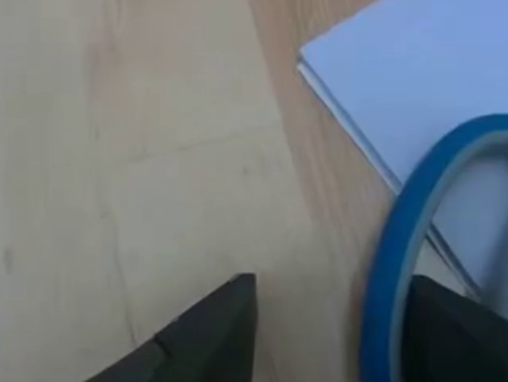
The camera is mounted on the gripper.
gripper centering move for the blue-handled scissors at pixel column 507, row 137: 1.3 in right and 1.3 in up
